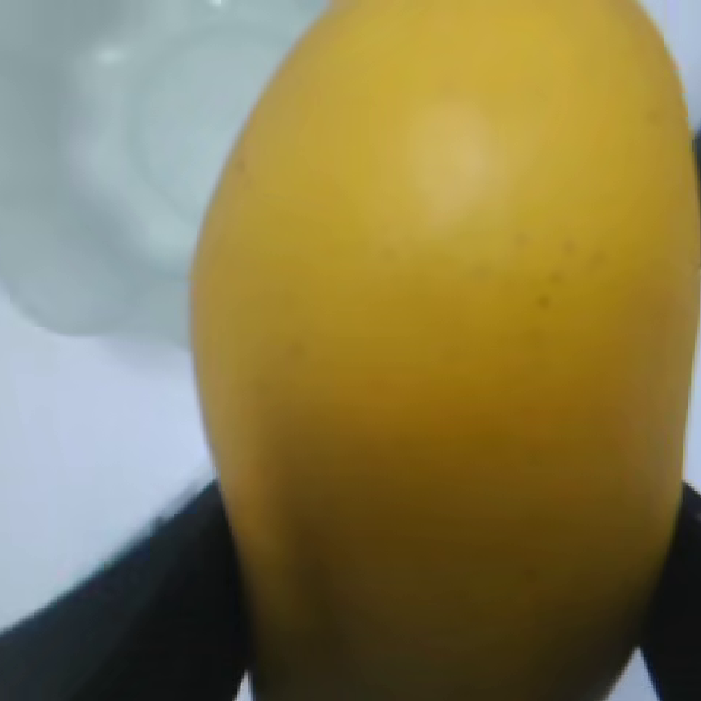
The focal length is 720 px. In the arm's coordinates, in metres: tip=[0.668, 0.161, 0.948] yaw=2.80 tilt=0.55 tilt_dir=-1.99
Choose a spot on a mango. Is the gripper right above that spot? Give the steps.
Mango: at (454, 352)
Going straight down, the gripper lands at: (444, 513)
Gap right in the picture: about -0.003 m
Gap up in the picture: about 0.019 m
Picture right, in the arm's axes = (cos(yaw), sin(yaw)) = (cos(2.80), sin(2.80)) = (-0.942, 0.335)
Picture up, in the arm's axes = (-sin(yaw), cos(yaw)) = (-0.335, -0.942)
Move = gap right * picture right + gap up * picture up = -0.003 * (-0.942, 0.335) + 0.019 * (-0.335, -0.942) = (-0.004, -0.019) m
Goal = tip + move = (0.668, 0.161) + (-0.004, -0.019) = (0.664, 0.142) m
Length of the move = sqrt((-0.004)^2 + (-0.019)^2) = 0.019 m
Lined up (within 0.02 m)? 0.019 < 0.02, so yes
